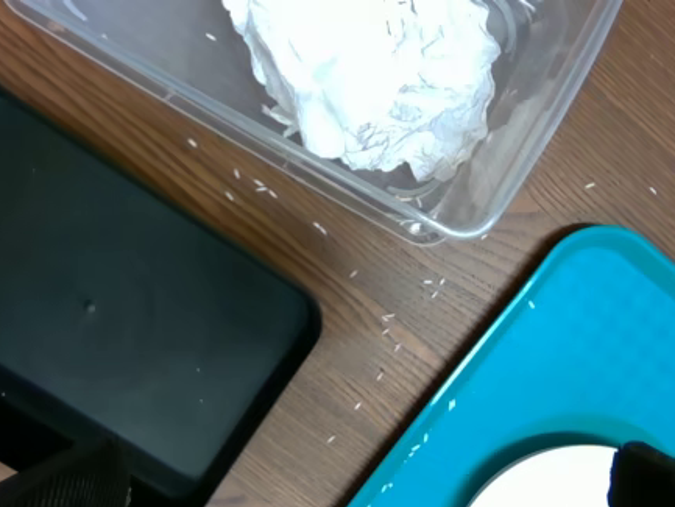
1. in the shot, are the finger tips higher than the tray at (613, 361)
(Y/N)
N
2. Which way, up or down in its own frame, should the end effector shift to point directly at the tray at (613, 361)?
down
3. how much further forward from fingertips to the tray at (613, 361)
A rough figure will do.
9 in
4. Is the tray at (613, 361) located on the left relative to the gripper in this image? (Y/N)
N
